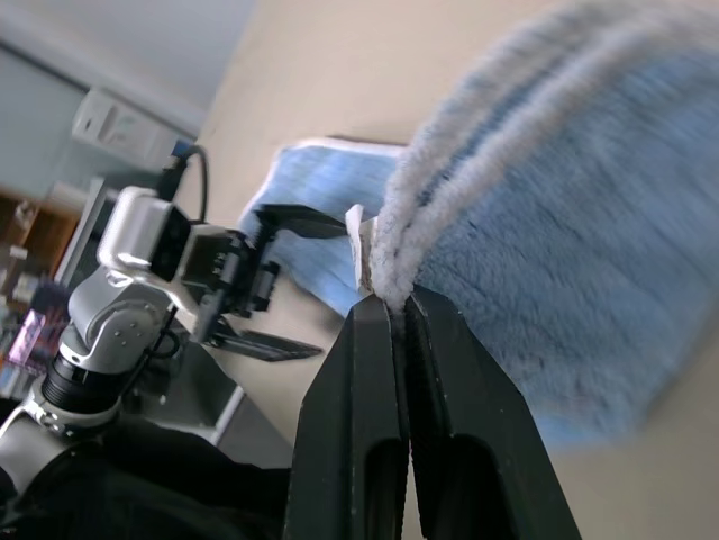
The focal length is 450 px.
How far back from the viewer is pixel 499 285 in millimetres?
102

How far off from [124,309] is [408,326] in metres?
0.29

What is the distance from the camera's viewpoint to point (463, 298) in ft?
0.34

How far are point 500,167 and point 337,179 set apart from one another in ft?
0.82

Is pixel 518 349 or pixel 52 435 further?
pixel 52 435

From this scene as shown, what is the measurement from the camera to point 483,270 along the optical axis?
0.10 meters

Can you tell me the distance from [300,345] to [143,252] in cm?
10.2

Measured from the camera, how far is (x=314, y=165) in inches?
14.39

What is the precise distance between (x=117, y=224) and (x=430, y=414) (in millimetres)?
237

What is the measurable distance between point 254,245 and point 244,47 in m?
0.59

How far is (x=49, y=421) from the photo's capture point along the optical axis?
1.077 feet

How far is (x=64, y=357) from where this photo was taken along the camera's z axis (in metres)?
0.32

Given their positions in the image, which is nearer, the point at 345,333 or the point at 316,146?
the point at 345,333

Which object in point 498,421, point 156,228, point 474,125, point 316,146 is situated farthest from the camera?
point 316,146

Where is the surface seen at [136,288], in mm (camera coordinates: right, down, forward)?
(-157, 14, 319)

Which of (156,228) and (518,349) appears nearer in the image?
(518,349)

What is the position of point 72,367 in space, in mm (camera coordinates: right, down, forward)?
(-205, 71, 319)

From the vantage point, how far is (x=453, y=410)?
2.41 inches

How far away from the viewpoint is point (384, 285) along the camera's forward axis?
0.09 metres

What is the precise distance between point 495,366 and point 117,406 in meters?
0.37

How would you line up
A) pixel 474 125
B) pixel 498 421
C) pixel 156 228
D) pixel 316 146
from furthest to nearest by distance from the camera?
pixel 316 146 > pixel 156 228 > pixel 474 125 > pixel 498 421

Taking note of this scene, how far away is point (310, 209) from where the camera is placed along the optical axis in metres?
0.28

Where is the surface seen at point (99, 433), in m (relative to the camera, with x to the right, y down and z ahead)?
(-0.202, 0.130, 0.348)
